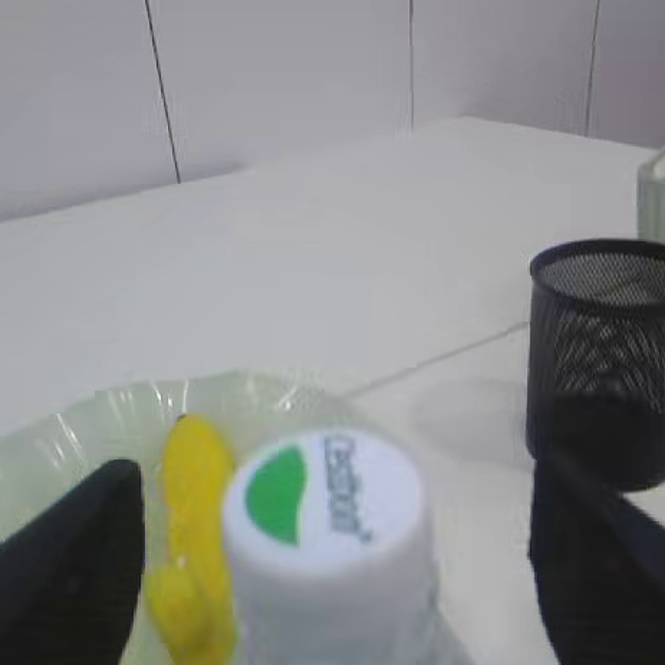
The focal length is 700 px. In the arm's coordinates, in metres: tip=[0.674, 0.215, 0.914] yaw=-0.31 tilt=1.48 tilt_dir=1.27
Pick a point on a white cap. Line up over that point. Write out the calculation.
White cap: pixel (323, 503)
Where the gripper would land: (340, 506)
Error right in the picture ≈ -0.002 m
Error up in the picture ≈ -0.014 m
Picture right, in the arm's axes = (cos(yaw), sin(yaw)) = (cos(-0.31), sin(-0.31)) = (0.952, -0.305)
Picture up, in the arm's axes = (-sin(yaw), cos(yaw)) = (0.305, 0.952)
Move = error right × picture right + error up × picture up = -0.002 × (0.952, -0.305) + (-0.014) × (0.305, 0.952) = (-0.006, -0.013) m
Goal = tip + move = (0.674, 0.215) + (-0.006, -0.013) = (0.668, 0.202) m
Distance to move = √((-0.006)² + (-0.013)²) = 0.014 m
Lined up before the move (within 0.02 m)? 0.014 < 0.02, so yes
